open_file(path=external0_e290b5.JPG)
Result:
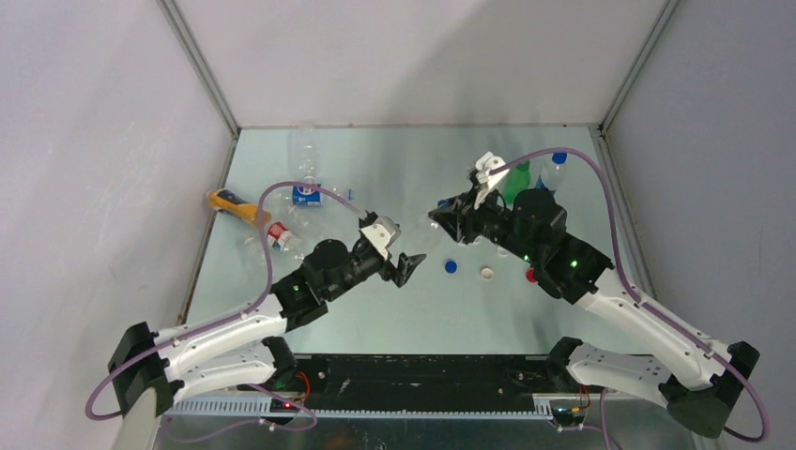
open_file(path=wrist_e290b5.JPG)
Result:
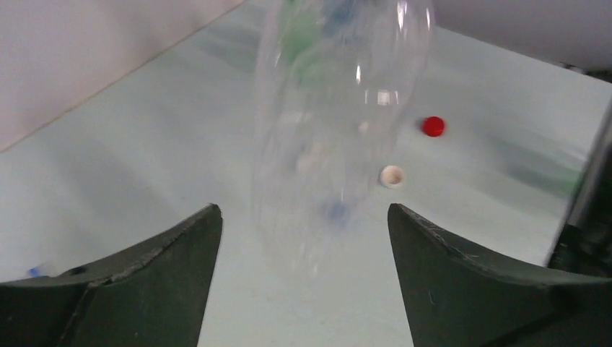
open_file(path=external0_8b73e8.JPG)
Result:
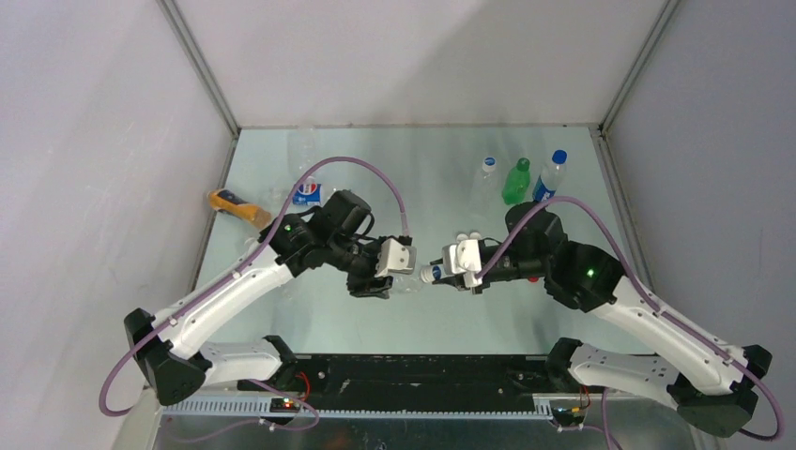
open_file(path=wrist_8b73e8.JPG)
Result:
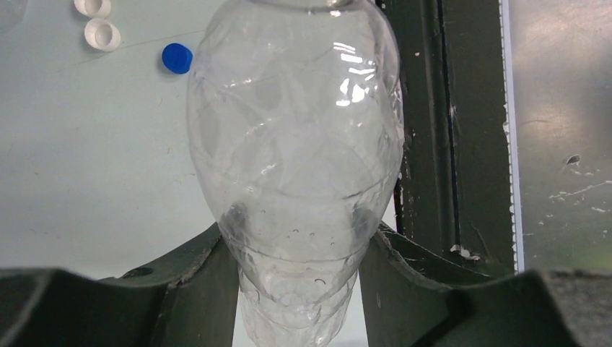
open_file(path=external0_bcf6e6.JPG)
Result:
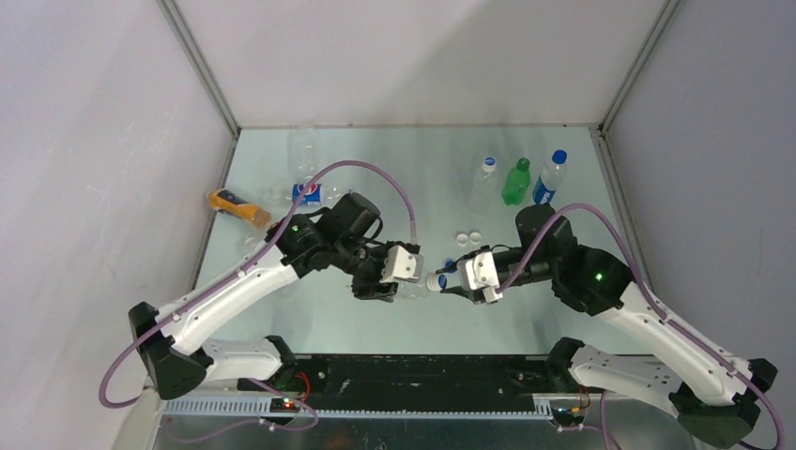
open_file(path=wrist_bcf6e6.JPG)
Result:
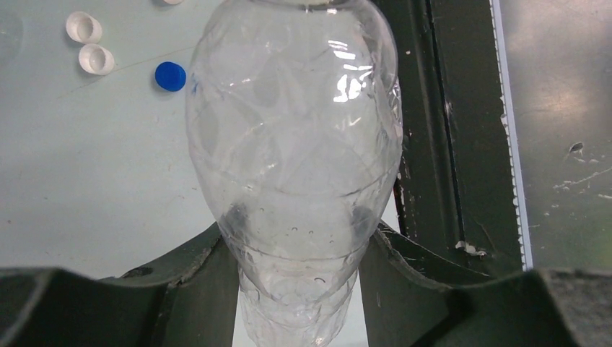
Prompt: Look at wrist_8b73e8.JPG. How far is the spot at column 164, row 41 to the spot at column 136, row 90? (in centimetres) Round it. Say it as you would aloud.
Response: six centimetres

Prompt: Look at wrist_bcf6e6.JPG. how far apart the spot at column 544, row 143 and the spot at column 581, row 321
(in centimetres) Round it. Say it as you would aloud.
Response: thirty-six centimetres

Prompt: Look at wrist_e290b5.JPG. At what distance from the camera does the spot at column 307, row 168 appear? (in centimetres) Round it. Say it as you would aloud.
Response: forty-three centimetres

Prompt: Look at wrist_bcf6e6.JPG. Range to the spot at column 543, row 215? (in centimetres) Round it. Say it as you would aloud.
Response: thirty-three centimetres

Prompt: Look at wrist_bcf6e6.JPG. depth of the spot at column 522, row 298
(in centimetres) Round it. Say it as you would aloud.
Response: four centimetres

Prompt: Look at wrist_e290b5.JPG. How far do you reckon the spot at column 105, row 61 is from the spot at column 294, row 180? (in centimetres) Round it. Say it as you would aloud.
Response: forty-three centimetres

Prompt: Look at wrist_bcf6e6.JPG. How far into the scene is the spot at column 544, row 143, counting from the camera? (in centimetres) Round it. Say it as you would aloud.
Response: thirty-two centimetres

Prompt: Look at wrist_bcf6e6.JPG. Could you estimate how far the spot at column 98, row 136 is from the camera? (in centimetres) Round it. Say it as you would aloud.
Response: thirty-five centimetres

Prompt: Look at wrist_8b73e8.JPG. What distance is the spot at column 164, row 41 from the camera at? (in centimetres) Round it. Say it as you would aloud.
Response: thirty-three centimetres

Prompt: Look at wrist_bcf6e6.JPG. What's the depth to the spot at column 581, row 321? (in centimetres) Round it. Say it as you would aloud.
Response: three centimetres

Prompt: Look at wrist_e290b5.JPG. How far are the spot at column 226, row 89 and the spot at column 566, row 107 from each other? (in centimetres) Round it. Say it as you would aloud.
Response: fifty-four centimetres

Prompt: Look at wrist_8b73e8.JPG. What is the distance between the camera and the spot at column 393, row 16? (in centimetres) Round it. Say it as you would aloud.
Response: thirty-two centimetres

